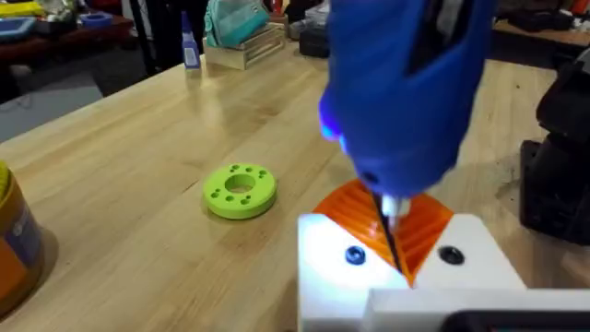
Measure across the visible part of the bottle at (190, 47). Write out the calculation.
Actual size ≈ 10.0 cm
Endpoints: (188, 20), (192, 68)
Apparent size = √((192 - 188)² + (68 - 20)²) = 48 px
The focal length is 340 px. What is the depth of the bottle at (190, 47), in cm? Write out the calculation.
Depth = focal length × actual size / apparent size = 340 × 10.0 / 48 = 70.8 cm
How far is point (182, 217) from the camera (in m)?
0.40
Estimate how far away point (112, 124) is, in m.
0.56
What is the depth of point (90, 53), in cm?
308.9
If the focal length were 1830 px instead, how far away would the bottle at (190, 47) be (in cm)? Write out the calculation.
Depth = focal length × actual size / apparent size = 1830 × 10.0 / 48 = 381.2 cm
